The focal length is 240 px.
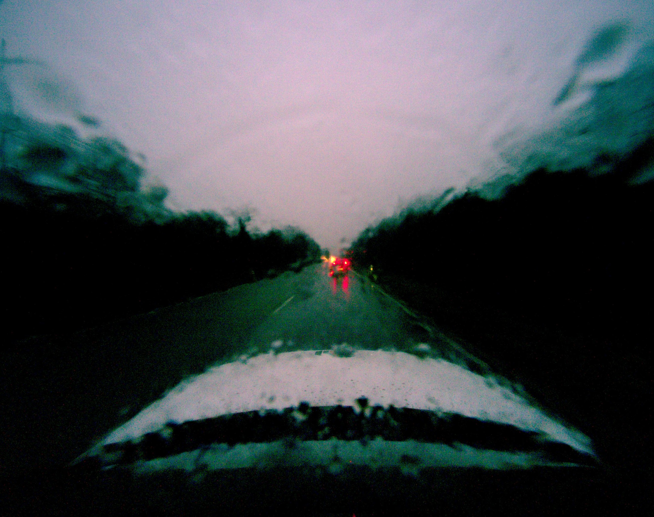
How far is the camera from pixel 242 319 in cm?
633

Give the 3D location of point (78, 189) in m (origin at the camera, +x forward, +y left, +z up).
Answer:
(11.84, 12.24, 3.20)

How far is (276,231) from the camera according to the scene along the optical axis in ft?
140

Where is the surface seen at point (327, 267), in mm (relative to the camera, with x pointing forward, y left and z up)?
(23846, 403, -1016)

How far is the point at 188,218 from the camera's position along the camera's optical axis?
17874 millimetres

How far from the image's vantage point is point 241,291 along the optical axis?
1176cm

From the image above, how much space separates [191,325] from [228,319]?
831mm

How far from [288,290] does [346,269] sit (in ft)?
40.4

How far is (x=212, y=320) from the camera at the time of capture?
20.5 ft

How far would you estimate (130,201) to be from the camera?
14592 mm

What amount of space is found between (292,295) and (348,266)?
14.2 metres

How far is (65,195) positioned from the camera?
1148cm

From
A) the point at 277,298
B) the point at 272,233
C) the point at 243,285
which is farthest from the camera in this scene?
the point at 272,233

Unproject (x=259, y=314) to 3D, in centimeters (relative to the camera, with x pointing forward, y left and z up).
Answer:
(702, 207, -162)

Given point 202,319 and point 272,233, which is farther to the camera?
point 272,233

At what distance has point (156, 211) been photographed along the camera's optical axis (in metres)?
14.1

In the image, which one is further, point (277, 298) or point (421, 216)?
point (421, 216)

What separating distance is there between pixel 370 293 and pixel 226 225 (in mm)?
16096

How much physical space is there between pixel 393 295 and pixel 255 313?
5505mm

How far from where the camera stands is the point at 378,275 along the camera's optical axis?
18805 mm

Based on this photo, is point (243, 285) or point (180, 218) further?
point (180, 218)

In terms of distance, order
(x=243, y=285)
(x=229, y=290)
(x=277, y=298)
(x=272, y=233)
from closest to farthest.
(x=277, y=298)
(x=229, y=290)
(x=243, y=285)
(x=272, y=233)

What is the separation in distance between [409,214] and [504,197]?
1382cm
